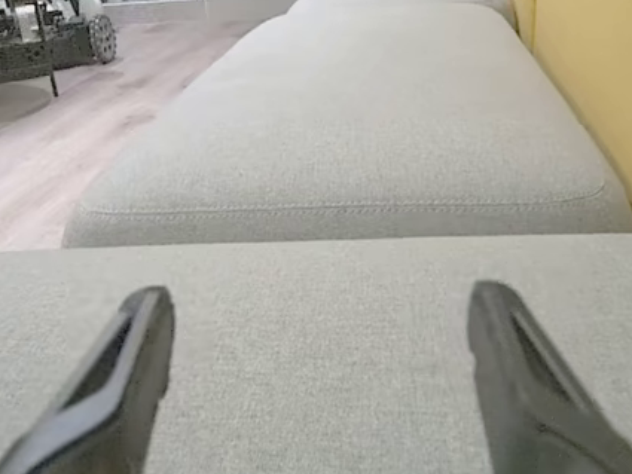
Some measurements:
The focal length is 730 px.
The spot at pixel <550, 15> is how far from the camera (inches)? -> 49.7 inches
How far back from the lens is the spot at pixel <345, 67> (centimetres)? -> 101.3 centimetres
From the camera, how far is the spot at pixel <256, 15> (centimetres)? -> 386.8 centimetres
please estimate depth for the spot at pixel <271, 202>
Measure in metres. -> 0.686 metres
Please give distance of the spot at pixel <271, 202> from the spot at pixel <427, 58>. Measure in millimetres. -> 466 millimetres
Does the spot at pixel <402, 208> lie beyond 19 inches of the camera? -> Yes
